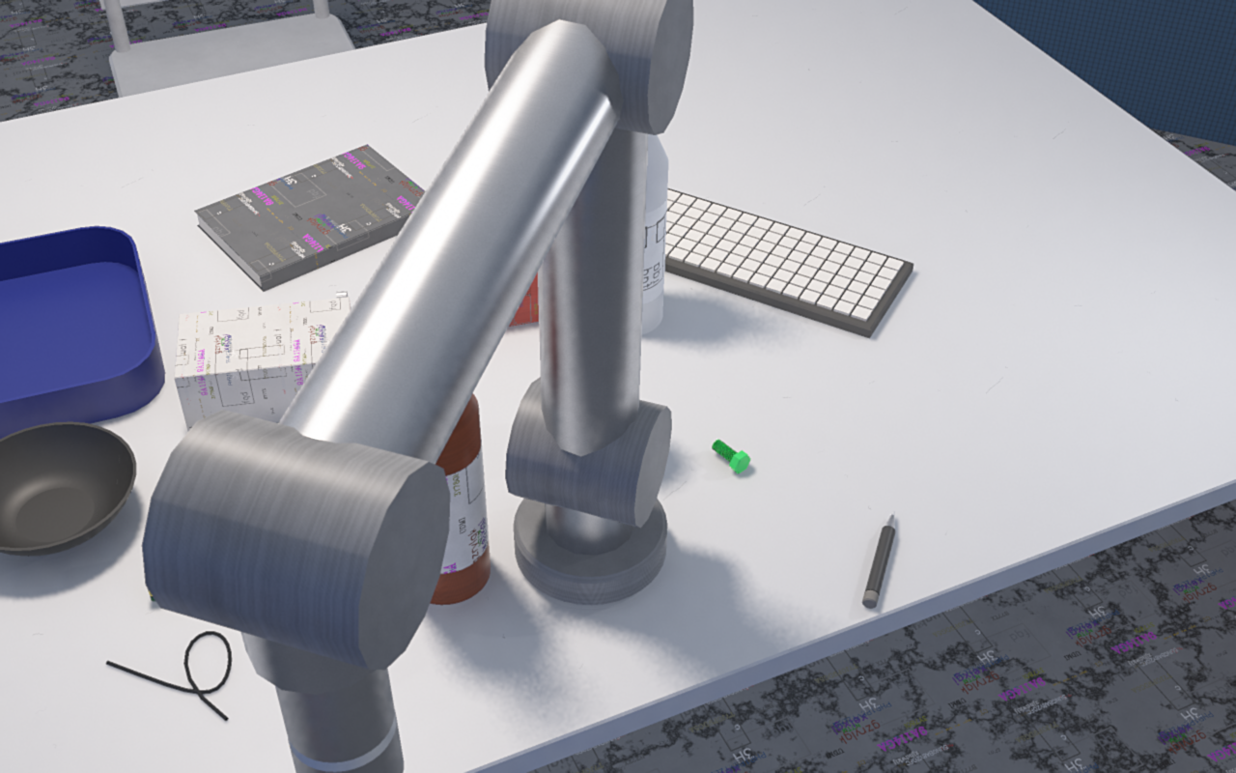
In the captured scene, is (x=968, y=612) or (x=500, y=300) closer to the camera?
(x=500, y=300)

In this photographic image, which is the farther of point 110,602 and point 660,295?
point 660,295

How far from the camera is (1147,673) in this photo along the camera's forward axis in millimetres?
2216

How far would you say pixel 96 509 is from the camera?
4.182ft

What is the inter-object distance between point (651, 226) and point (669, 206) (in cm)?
23.6

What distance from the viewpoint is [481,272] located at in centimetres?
76.1

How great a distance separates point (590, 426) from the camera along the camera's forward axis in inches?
43.46

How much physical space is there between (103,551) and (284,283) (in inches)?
15.36

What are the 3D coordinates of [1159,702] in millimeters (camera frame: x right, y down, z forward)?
(818, 478, 2175)

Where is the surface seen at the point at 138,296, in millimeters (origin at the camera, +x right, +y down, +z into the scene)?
(-501, -94, 1505)

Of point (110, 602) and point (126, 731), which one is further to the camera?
point (110, 602)

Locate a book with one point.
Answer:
[312,216]

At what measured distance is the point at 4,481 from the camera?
50.47 inches

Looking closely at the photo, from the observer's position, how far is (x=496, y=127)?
0.824 metres

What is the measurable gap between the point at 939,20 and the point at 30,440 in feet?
4.306

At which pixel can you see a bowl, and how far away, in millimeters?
[61, 486], 1296 millimeters

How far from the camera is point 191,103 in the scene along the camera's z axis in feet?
5.907

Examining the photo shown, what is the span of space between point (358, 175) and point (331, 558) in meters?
1.078

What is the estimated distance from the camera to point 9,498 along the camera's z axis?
4.195ft
